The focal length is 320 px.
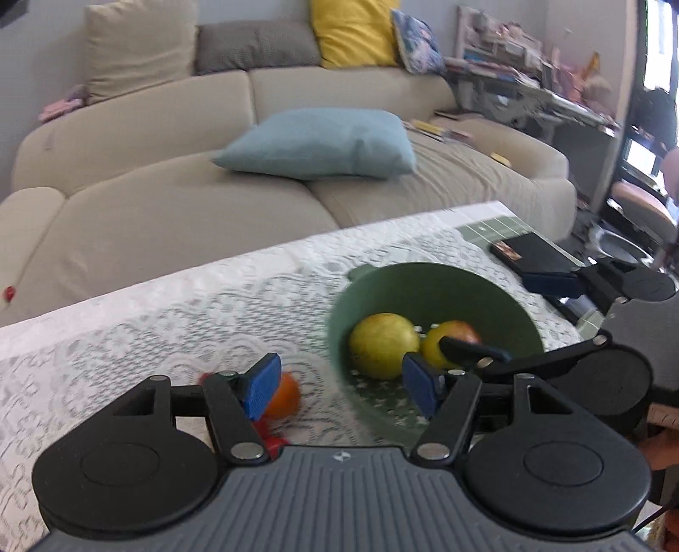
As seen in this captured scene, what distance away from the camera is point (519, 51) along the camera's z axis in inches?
47.29

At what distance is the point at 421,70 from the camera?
1.15 m

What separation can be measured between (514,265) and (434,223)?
171mm

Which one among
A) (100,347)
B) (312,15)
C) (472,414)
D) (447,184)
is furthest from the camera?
(312,15)

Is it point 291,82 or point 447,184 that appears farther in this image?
point 291,82

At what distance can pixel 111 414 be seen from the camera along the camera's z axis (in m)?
0.06

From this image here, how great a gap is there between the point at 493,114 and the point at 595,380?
1681 millimetres

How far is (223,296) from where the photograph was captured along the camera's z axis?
0.40 metres

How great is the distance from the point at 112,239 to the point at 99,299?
0.564ft

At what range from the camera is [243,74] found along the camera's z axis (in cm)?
93.2

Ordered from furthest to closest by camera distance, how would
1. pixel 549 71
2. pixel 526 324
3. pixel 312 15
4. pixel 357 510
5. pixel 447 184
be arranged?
1. pixel 549 71
2. pixel 312 15
3. pixel 447 184
4. pixel 526 324
5. pixel 357 510

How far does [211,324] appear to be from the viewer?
0.36 metres

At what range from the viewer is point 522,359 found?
0.430 feet

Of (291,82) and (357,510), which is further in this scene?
(291,82)

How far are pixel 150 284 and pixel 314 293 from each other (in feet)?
0.81

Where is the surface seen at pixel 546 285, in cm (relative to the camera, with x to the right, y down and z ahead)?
(15.1, 0.1, 19.9)

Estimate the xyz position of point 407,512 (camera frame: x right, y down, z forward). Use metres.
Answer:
(0.011, 0.038, 0.041)

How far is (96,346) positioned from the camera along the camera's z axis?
12.27 inches

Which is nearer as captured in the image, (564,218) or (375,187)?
(375,187)

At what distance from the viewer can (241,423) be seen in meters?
0.07

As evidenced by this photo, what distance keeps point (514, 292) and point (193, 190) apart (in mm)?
651

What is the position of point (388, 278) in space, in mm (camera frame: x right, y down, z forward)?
(47, -6, 318)

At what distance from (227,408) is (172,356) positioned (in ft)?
0.95
